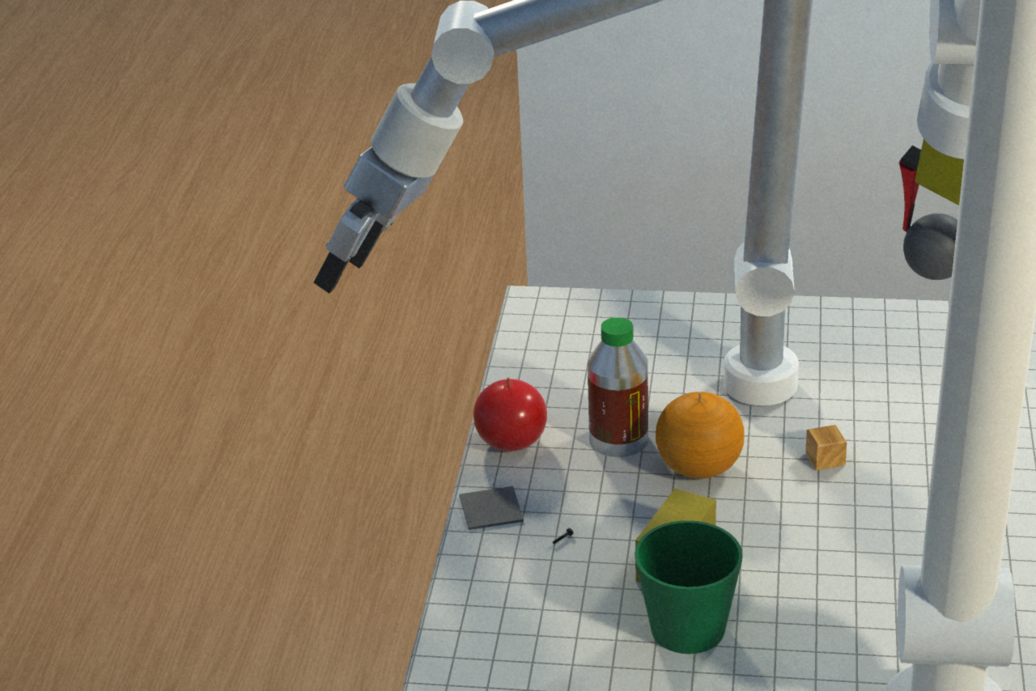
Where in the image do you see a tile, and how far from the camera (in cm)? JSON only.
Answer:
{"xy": [490, 507], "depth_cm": 183.5}

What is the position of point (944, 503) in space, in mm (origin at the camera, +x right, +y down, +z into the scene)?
(302, 112, 1414)

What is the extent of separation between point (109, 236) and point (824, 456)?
94.38 inches

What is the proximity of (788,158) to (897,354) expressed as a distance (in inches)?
11.93

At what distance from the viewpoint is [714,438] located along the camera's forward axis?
71.52 inches

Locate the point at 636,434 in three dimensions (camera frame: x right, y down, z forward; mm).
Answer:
(112, 84, 1888)

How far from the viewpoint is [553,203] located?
234.7 cm

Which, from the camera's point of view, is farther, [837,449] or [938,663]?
[837,449]

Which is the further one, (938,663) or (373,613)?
(373,613)

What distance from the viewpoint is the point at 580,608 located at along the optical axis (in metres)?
1.72

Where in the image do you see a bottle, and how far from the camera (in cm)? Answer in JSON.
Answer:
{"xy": [617, 392], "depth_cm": 185.5}

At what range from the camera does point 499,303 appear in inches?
145.57

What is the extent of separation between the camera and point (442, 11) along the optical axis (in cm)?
480.8

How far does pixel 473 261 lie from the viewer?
12.557 ft

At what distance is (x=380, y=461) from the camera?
3.31 m

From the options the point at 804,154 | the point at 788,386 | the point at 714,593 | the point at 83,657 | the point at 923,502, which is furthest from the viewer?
the point at 83,657

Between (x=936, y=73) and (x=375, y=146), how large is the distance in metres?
0.55

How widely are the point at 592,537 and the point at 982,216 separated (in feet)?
2.09

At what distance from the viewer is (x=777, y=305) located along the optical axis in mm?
1893
